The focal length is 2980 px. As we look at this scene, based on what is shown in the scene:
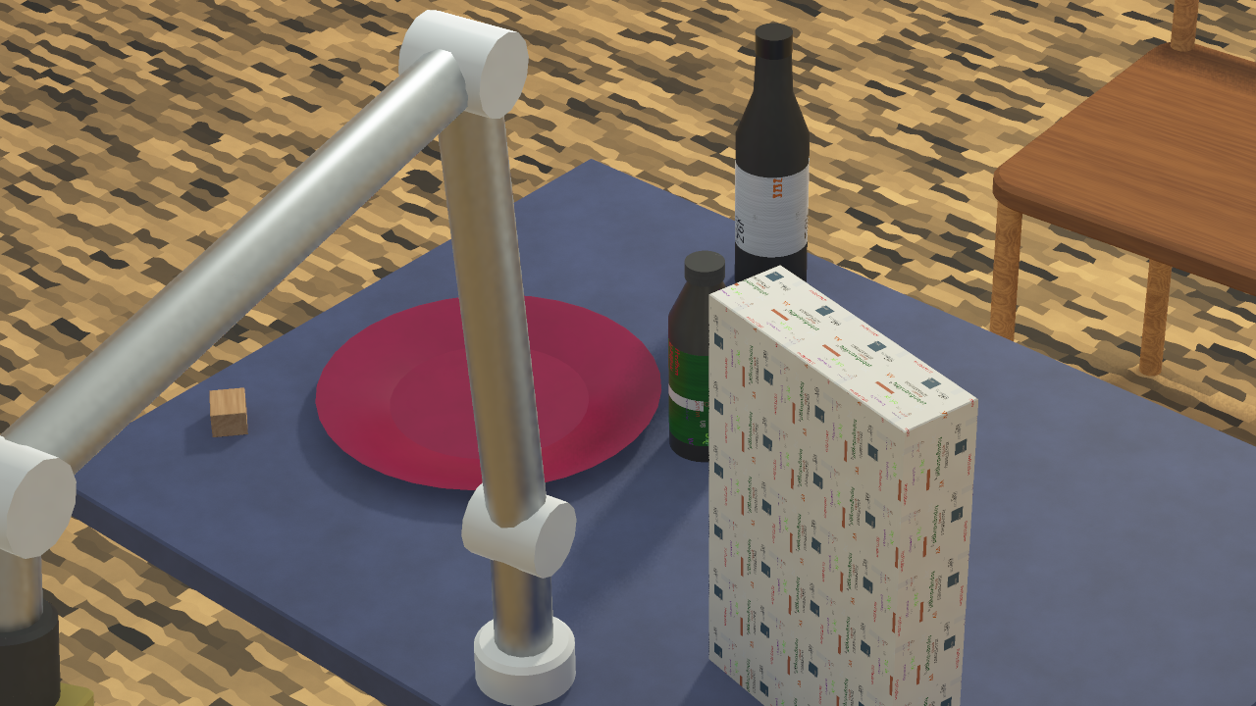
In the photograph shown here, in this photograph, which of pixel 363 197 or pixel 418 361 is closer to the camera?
pixel 363 197

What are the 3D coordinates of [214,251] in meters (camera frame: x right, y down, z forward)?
(-0.222, -0.055, 1.604)

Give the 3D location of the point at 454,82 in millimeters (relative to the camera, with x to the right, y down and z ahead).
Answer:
(-100, -156, 1725)

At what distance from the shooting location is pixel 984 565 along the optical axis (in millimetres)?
2159

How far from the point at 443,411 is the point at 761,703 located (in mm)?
421

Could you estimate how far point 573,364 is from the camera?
2374 millimetres

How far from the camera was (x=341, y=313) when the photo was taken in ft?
8.04

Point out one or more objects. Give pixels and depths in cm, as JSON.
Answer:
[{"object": "block", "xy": [228, 412], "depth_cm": 229.8}, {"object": "plate", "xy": [425, 397], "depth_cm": 234.0}]

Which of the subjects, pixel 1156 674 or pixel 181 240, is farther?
pixel 181 240

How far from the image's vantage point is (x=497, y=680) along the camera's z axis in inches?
79.66

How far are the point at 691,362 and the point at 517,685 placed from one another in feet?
1.05

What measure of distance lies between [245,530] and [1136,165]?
1405mm

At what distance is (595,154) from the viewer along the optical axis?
13.900 feet

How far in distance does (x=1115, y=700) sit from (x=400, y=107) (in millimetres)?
682

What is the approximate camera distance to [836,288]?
2.47 m

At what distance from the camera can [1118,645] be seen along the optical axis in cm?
208.1

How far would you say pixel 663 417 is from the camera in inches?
91.34

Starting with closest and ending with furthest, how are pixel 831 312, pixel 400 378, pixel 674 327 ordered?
pixel 831 312 → pixel 674 327 → pixel 400 378
